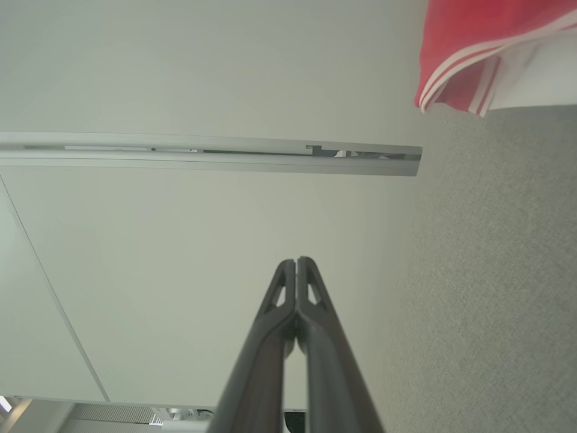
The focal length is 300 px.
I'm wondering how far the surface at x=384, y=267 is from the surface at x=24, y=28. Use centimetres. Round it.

~98 centimetres

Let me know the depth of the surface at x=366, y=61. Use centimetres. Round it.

60 centimetres.

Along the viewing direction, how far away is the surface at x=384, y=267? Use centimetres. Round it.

It's 81 centimetres away.

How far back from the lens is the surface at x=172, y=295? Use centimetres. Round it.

Roughly 89 centimetres.

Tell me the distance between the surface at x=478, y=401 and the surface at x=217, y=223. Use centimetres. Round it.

I'd say 67 centimetres.

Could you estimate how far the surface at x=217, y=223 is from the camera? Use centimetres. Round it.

78 centimetres.

